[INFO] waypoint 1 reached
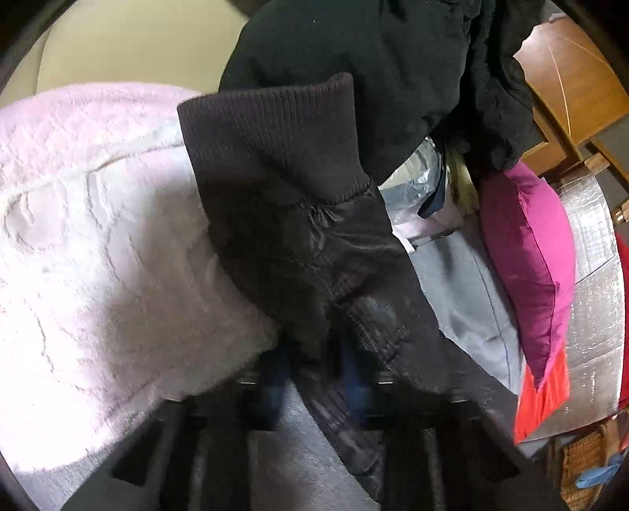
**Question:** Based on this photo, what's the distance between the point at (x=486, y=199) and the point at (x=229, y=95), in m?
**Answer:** About 0.304 m

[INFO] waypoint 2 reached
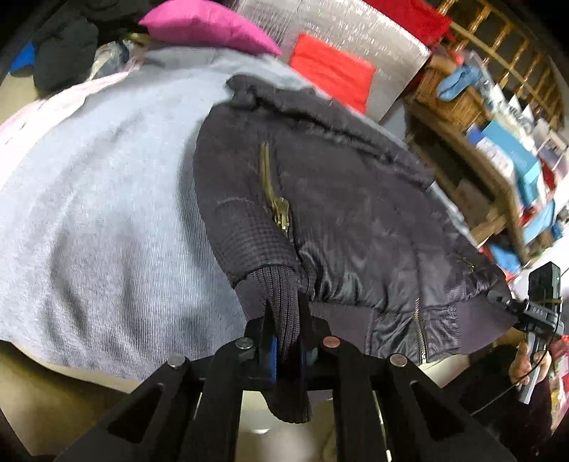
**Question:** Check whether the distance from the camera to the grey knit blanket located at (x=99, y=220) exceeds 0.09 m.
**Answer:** Yep

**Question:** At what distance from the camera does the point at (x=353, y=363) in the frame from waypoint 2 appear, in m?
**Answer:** About 0.063 m

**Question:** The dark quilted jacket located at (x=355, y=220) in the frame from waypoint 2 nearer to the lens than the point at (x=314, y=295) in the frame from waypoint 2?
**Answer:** Nope

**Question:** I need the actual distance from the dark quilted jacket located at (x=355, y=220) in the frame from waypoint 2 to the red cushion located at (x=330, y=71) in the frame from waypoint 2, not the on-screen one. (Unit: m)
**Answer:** About 0.858 m

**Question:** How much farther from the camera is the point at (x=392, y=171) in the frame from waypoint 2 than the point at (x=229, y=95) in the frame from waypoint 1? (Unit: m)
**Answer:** 0.293 m

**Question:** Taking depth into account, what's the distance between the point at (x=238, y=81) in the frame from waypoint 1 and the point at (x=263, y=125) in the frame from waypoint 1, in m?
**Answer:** About 0.050 m

